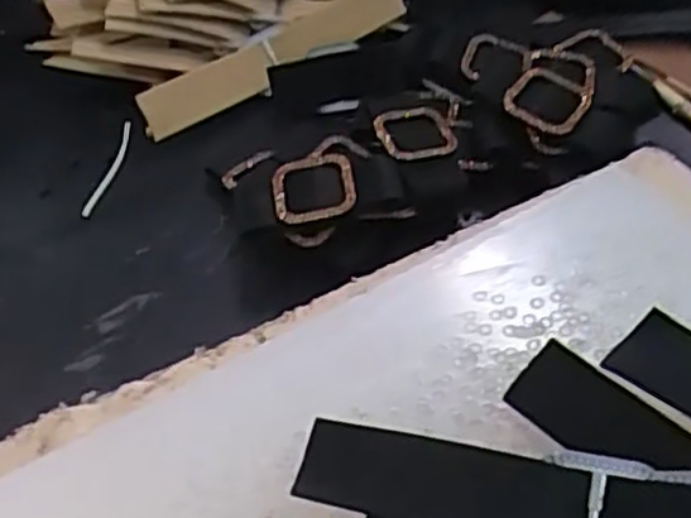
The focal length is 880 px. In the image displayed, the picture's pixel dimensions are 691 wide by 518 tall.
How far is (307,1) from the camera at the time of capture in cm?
42.9

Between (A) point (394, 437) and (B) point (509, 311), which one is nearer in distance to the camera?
(A) point (394, 437)

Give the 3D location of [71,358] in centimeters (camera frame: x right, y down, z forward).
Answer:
(-9.5, 3.4, 30.6)

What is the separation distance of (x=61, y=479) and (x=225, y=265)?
120mm

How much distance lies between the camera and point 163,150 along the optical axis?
0.39 meters

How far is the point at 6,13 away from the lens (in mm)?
460

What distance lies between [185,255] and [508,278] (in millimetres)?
138

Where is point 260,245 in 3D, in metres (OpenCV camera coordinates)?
(-0.030, -0.005, 0.311)

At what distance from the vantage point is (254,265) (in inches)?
12.37

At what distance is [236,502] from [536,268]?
10.4 centimetres

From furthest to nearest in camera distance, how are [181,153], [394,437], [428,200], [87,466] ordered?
[181,153], [428,200], [87,466], [394,437]

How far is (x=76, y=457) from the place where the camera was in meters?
0.23

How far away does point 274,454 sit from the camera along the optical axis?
21.4 centimetres

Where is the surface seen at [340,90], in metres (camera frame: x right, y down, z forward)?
(-0.002, -0.074, 0.385)

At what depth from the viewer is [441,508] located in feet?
0.59

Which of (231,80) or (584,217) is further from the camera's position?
(231,80)

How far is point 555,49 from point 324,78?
10.1 cm

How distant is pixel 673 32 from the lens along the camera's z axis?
0.39 metres

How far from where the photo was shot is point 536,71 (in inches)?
13.43

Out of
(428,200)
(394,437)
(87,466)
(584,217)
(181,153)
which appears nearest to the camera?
(394,437)

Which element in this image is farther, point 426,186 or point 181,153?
point 181,153

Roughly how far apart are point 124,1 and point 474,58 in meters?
0.16

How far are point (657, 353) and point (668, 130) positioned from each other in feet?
0.57
